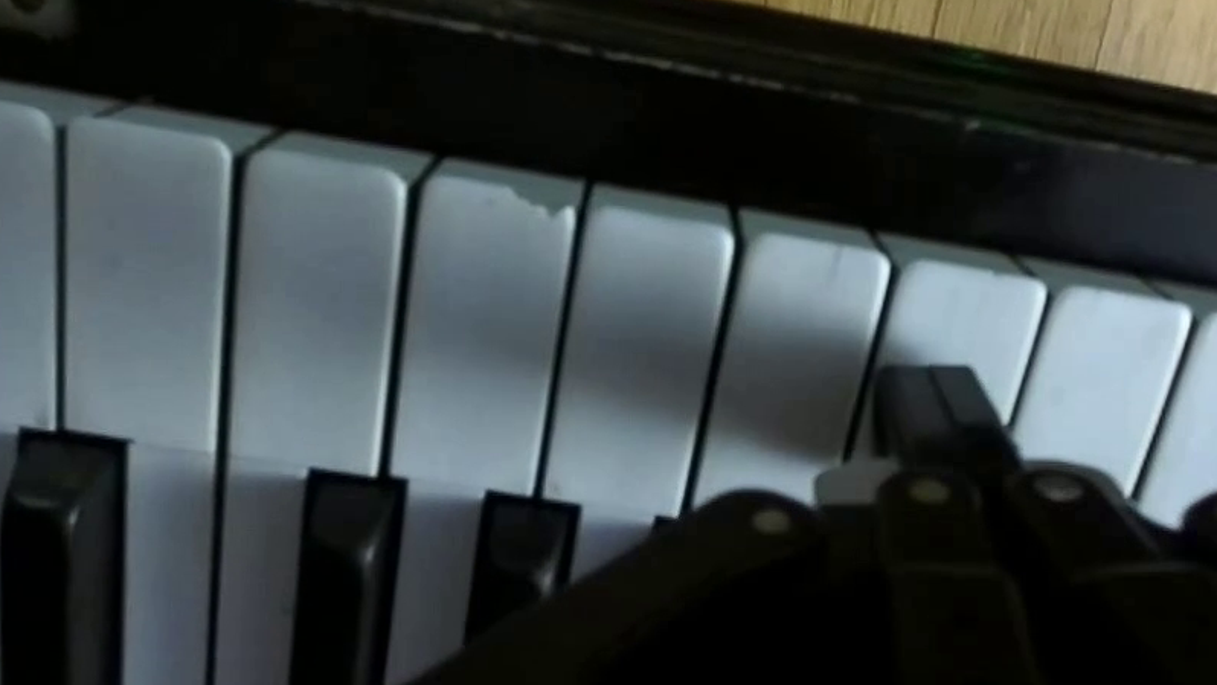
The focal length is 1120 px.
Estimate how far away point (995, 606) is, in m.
0.098
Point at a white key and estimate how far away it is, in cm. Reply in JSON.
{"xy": [658, 241], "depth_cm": 16.2}
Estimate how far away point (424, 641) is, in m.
0.181
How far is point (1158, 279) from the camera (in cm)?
18.7
